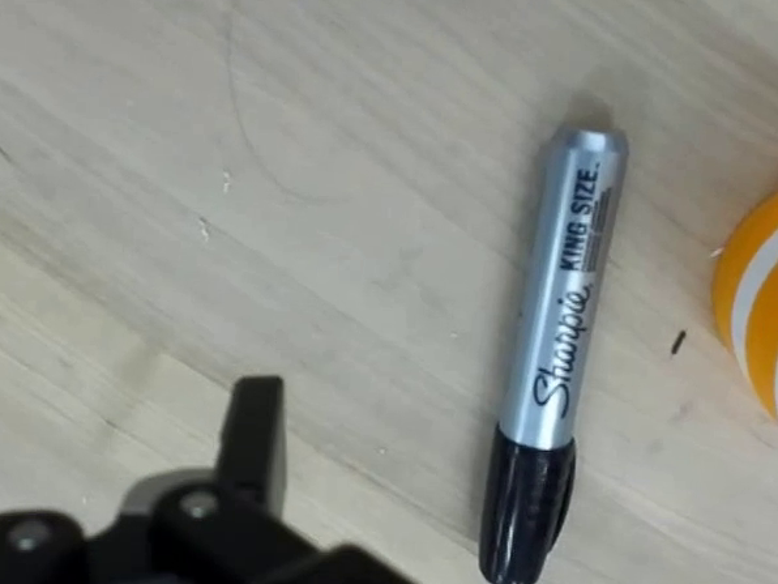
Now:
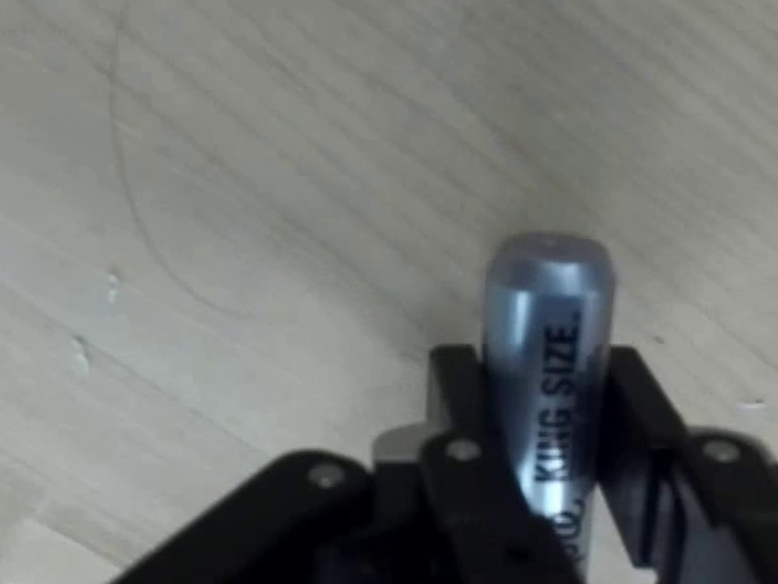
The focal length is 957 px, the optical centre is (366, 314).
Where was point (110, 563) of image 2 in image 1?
[219, 387]
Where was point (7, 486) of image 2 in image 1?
[151, 329]
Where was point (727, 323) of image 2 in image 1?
[650, 199]
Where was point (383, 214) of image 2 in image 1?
[407, 126]
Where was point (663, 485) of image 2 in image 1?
on the gripper
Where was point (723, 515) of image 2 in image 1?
on the gripper
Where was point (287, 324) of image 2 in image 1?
[344, 206]
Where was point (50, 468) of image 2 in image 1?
[181, 315]
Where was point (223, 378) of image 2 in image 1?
[300, 246]
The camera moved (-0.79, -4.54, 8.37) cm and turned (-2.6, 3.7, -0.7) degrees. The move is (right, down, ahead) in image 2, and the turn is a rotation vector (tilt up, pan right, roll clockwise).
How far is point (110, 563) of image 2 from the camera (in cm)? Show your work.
Match in image 1: (219, 387)
Lens distortion: small
With the camera's turn undone = (219, 387) rotated by (2.6, -3.7, 0.7) degrees = (155, 342)
Parallax in y = 342 - 563 = -221 px
Pixels from centre = 342 - 314 = 28 px
Depth = (focal length · move down - pixels from centre · move ahead) / parallax = (957 · (-4.54) - 28 · 8.37) / (-221) = (-4344.78 - 234.36) / (-221) = -4579.14 / (-221) = 20.7 cm
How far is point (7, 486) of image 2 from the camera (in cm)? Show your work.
Match in image 1: (151, 329)
Lens distortion: small
With the camera's turn undone = (151, 329) rotated by (2.6, -3.7, 0.7) degrees = (85, 282)
Parallax in y = 282 - 486 = -204 px
Pixels from centre = 282 - 314 = -32 px
Depth = (focal length · move down - pixels from centre · move ahead) / parallax = (957 · (-4.54) - (-32) · 8.37) / (-204) = (-4344.78 - (-267.84)) / (-204) = -4076.94 / (-204) = 20.0 cm
